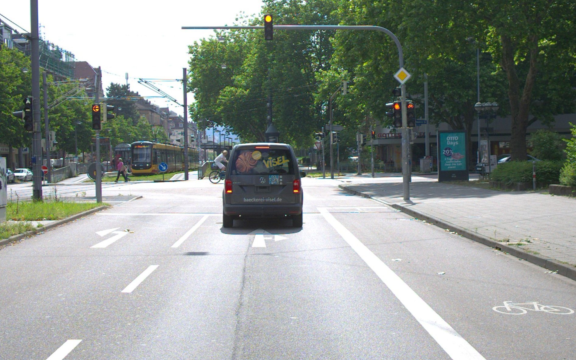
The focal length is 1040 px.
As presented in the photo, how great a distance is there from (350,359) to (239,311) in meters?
2.55

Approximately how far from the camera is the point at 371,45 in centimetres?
5330

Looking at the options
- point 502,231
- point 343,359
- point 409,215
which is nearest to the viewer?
point 343,359

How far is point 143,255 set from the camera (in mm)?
16354

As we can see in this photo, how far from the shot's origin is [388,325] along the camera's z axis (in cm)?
967

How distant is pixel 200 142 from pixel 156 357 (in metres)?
66.8

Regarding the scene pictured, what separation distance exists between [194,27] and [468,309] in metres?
23.8

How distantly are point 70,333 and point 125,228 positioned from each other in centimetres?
1319

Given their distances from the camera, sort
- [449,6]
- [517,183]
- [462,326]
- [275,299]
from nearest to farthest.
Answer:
[462,326]
[275,299]
[517,183]
[449,6]

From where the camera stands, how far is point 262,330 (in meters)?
9.25

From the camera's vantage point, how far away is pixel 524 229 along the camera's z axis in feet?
64.9

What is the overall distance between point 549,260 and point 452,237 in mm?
5237

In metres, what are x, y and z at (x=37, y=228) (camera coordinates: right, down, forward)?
(-4.86, 0.94, 20.23)

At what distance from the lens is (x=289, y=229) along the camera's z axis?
2214 centimetres

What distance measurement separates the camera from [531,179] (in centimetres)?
3525

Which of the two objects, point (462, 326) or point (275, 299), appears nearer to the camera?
point (462, 326)

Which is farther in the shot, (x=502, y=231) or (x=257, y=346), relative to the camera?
(x=502, y=231)

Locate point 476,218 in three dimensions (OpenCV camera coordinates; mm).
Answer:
(4222, 862, 23423)

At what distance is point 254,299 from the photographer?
1124cm

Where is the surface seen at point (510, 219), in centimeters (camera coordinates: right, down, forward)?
(481, 84, 2249)

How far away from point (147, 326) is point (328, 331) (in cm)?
173

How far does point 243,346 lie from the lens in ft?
28.2

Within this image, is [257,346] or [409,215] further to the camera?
[409,215]
